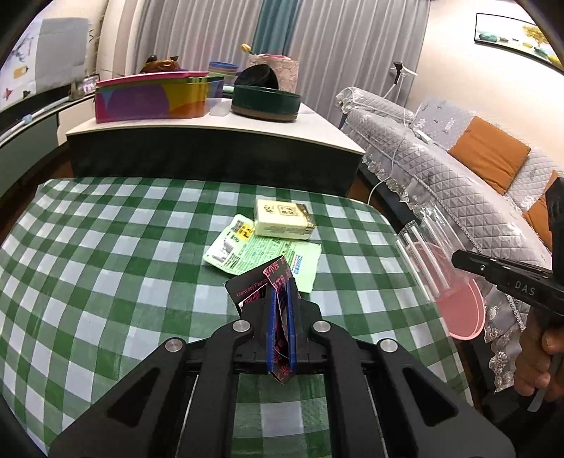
Say the depth of point (398, 212). In inches, please. Answer in JSON. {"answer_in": 36}
Distance of point (369, 71) from the lens, in inches? Answer in JSON. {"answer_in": 65}
Quick one: point (290, 216) or point (453, 242), which is farther out from the camera? Answer in JSON. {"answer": "point (290, 216)"}
Depth reading at point (242, 334), in inches? Answer in JSON. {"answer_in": 3}
Where along the depth axis is point (323, 179), counting from the camera, in inches? Answer in JSON. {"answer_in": 15}
20 in: is point (190, 140) farther than that from the camera? Answer in JSON. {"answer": false}
